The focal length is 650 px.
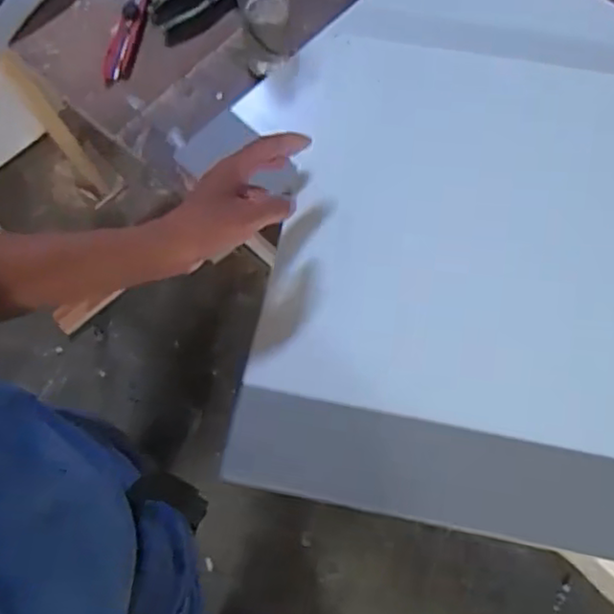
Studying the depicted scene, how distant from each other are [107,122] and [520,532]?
62.8 cm

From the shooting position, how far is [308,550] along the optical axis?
131.2 cm

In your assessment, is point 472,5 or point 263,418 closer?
point 263,418

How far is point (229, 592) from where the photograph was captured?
1297 millimetres

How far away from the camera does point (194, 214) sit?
51.8 cm

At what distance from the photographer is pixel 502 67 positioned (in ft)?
2.209

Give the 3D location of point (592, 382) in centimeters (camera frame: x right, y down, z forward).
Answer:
(31.8, 8.4, 71.0)

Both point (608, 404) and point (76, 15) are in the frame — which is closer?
point (608, 404)

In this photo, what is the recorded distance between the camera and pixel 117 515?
1.447ft

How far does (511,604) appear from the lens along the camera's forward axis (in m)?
1.218

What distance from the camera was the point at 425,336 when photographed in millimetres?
776

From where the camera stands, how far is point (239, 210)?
52.4 cm

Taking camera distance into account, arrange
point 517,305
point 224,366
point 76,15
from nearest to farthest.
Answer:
point 517,305, point 76,15, point 224,366

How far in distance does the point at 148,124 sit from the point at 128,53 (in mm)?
113

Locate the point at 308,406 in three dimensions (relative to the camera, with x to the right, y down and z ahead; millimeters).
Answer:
(2, 87, 566)

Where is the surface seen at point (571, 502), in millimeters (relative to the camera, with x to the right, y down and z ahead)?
(214, 158, 519)

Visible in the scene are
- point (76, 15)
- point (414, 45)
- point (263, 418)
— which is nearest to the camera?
point (263, 418)

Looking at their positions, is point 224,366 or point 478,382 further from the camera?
point 224,366

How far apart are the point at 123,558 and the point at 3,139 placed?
139.3 centimetres

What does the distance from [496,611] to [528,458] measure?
847 millimetres

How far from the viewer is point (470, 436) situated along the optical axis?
0.543 m

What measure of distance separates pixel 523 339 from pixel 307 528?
0.752 m

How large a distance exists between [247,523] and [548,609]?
1.980ft
